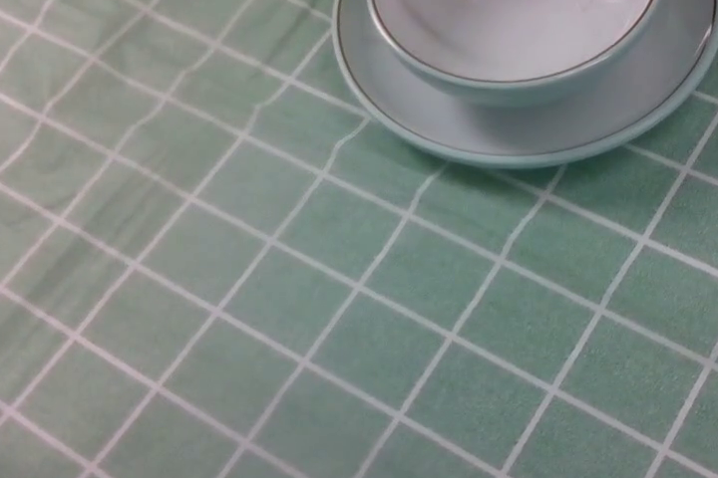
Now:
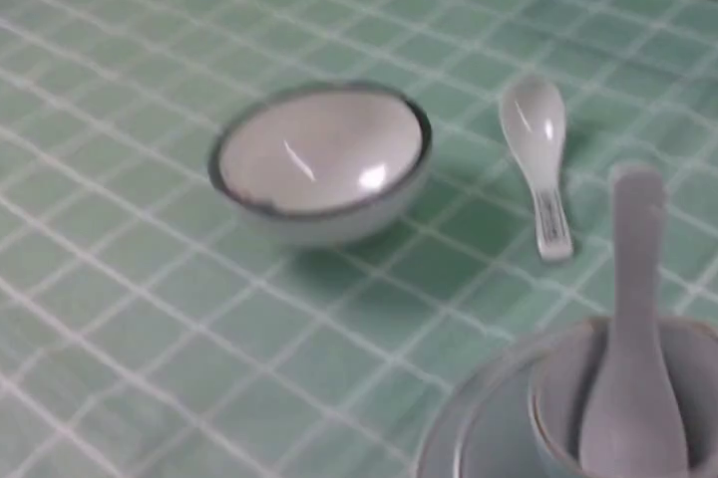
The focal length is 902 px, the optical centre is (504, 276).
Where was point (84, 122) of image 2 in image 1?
out of view
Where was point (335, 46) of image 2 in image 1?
out of view
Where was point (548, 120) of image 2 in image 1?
out of view
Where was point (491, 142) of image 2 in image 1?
out of view
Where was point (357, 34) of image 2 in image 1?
out of view
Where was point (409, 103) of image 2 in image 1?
out of view
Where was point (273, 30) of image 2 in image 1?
out of view
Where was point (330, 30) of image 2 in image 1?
out of view
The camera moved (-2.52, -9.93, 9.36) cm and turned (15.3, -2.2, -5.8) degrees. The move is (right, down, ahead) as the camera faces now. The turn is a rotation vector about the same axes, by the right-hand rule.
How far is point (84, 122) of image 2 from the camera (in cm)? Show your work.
Same point in image 1: out of view, so can't triangulate
Depth ≈ 58.5 cm
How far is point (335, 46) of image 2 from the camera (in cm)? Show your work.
Same point in image 1: out of view, so can't triangulate
Depth ≈ 62.4 cm
